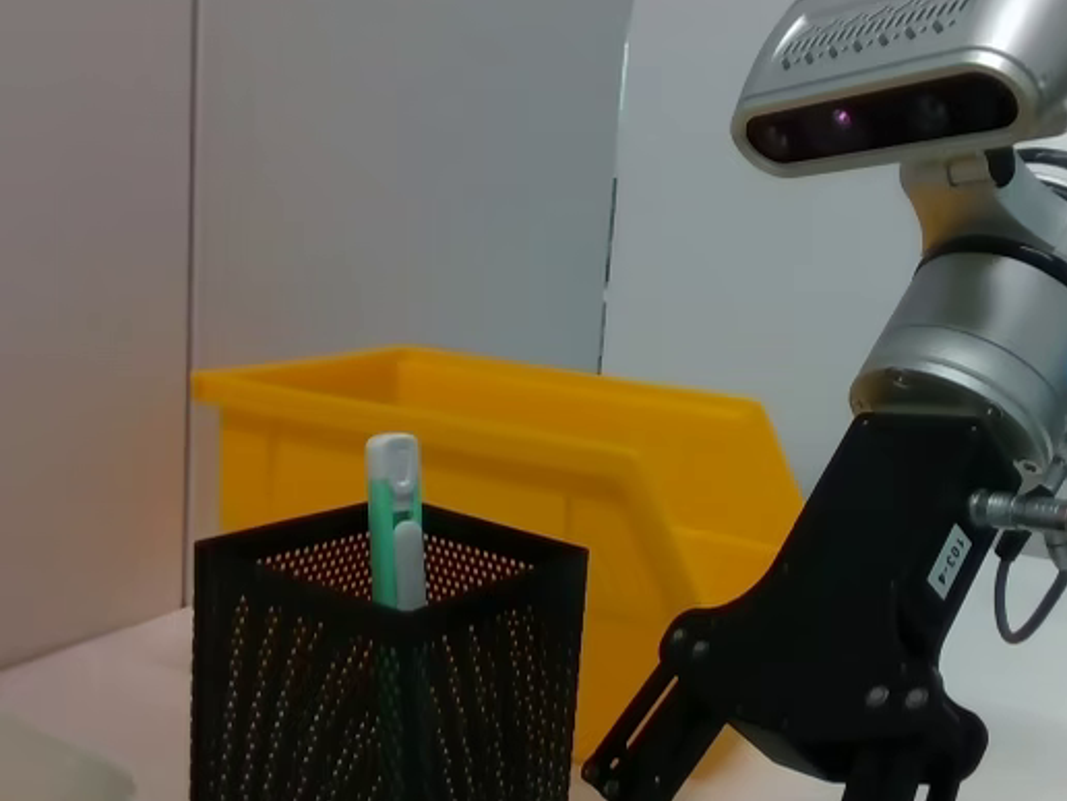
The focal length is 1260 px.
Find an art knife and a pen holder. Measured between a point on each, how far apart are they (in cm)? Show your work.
Art knife: pixel (393, 537), depth ≈ 35.4 cm
Pen holder: pixel (385, 742), depth ≈ 29.0 cm
Offset across the image ≈ 4.3 cm
Depth offset = 35.4 − 29.0 = 6.4 cm
Straight-line distance = √(offset across the image² + depth offset²) = √(4.3² + 6.4²) = 7.7 cm
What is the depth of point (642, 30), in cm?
89.1
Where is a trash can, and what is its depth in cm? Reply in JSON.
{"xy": [538, 443], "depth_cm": 42.7}
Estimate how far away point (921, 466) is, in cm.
31.1
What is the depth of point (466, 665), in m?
0.300
